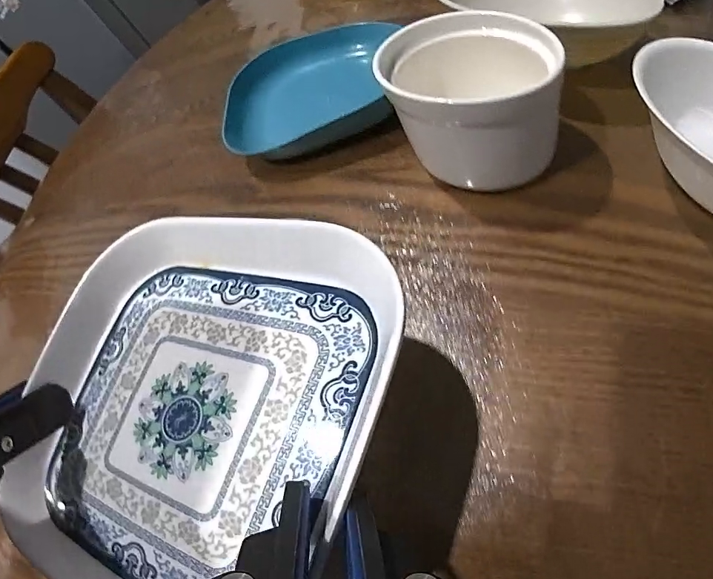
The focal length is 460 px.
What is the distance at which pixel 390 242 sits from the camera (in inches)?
8.56

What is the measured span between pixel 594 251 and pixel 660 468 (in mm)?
94

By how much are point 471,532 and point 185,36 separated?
626 mm

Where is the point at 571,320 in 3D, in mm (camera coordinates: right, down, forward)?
(87, 9, 170)

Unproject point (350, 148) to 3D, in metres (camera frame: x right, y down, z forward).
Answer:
(-0.003, -0.084, 0.264)

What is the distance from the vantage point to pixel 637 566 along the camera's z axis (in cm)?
11.5

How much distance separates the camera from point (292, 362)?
147 mm

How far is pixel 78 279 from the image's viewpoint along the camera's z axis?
0.302 m

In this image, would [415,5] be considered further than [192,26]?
No

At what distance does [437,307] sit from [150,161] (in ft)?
0.927

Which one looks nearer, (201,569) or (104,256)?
(201,569)

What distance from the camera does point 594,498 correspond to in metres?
0.133

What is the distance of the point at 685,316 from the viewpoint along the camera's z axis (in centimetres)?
15.4

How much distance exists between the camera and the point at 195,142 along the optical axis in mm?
334

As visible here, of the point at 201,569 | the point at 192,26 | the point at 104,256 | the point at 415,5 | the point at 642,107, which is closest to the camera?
the point at 201,569

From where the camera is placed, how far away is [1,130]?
18.87 inches

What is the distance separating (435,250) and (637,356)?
10.0 cm

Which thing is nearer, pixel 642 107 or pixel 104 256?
pixel 104 256

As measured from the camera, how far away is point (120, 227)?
1.026 feet

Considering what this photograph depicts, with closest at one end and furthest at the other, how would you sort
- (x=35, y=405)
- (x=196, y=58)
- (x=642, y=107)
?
(x=35, y=405) → (x=642, y=107) → (x=196, y=58)

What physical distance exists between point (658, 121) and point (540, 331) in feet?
0.353

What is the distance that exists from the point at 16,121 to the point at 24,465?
2.005 feet

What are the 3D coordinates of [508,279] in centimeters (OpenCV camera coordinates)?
(6.5, -0.6, 18.8)
